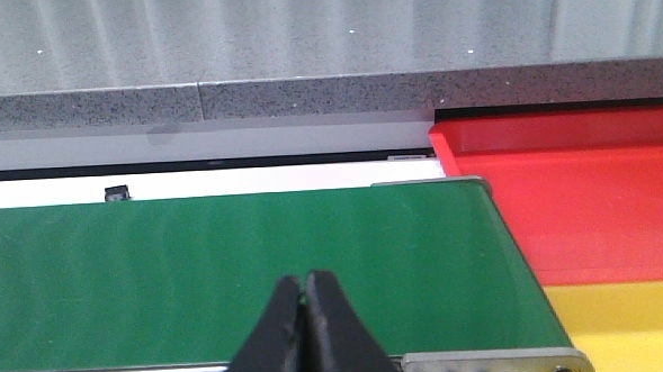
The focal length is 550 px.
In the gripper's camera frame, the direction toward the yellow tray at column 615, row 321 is down.
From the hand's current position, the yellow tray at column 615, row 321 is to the right.
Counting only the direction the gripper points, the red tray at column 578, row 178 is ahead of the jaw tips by 36.4 centimetres.
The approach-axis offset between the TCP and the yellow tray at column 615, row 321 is 18.0 centimetres.
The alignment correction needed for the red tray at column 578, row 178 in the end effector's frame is 23.8 centimetres to the right and 11.3 centimetres down.
